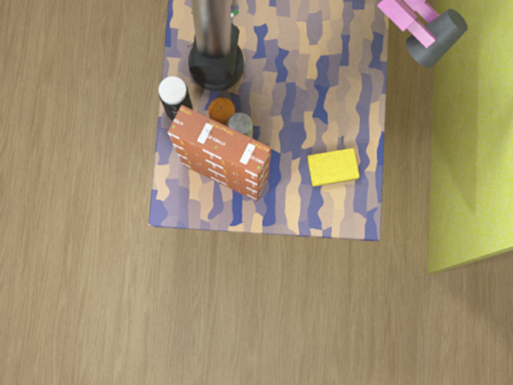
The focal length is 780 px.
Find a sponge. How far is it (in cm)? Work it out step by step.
Pixel: (333, 167)
Edges: (310, 171), (355, 163)
Size in the image = sqrt((355 - 310)**2 + (171 - 163)**2) = 46 px
Actual size ~ 10.3 cm
Depth = focal length * actual size / size in the image = 780 * 10.3 / 46 = 174.7 cm
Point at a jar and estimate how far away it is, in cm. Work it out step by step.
Pixel: (174, 95)
Edges: (161, 102), (187, 92)
Size in the image = sqrt((187 - 161)**2 + (102 - 92)**2) = 28 px
Actual size ~ 5.8 cm
Depth = focal length * actual size / size in the image = 780 * 5.8 / 28 = 161.6 cm
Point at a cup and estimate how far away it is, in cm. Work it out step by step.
Pixel: (444, 37)
Edges: (426, 25), (449, 48)
Size in the image = sqrt((449 - 426)**2 + (48 - 25)**2) = 33 px
Actual size ~ 6.0 cm
Depth = focal length * actual size / size in the image = 780 * 6.0 / 33 = 141.8 cm
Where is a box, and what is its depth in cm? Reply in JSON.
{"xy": [220, 152], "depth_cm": 144.4}
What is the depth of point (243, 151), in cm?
144.5
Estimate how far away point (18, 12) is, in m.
2.514
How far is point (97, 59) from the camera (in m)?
2.486
